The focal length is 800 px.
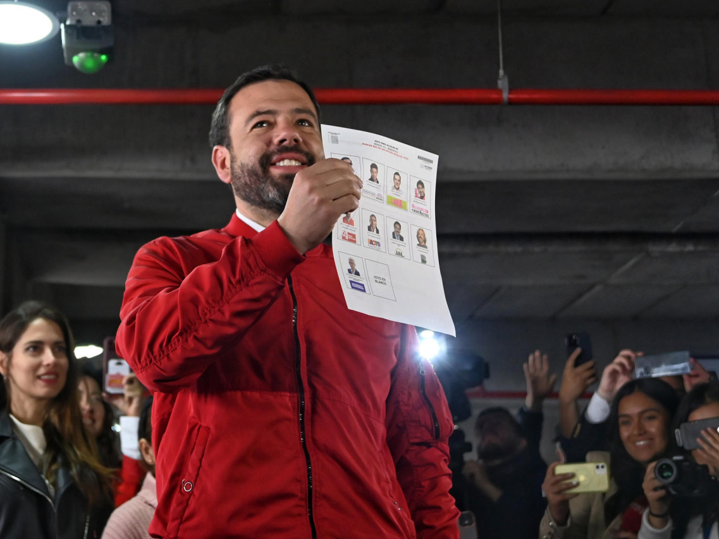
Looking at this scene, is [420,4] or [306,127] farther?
[420,4]

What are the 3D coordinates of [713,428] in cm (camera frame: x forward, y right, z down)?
(362, 159, 72)

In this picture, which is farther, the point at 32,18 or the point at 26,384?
the point at 32,18

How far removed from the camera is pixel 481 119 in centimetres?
360

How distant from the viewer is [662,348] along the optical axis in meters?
6.96

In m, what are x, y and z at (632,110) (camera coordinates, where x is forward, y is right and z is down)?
(3.63, 1.23, -0.72)

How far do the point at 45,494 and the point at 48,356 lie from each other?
44cm

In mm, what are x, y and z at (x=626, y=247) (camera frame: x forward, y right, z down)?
(4544, 1511, -125)

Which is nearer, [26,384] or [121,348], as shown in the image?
[121,348]

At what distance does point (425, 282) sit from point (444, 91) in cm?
208

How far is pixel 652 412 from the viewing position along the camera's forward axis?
3796mm

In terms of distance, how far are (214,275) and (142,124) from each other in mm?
2790

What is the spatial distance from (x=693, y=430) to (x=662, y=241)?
4.31 feet

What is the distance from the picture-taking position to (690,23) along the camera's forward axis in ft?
12.2

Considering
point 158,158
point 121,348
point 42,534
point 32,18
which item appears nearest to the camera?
point 121,348

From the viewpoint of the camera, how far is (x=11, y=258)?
13.9ft

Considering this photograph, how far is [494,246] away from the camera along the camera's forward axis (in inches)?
178

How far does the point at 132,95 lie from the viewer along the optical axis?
3.03 metres

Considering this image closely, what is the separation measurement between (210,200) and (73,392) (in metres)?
1.61

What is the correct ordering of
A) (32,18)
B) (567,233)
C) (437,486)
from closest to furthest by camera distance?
1. (437,486)
2. (32,18)
3. (567,233)

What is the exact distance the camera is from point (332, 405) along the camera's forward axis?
3.45 feet

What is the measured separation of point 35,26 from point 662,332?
579 centimetres

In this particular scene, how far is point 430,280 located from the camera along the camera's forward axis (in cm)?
112
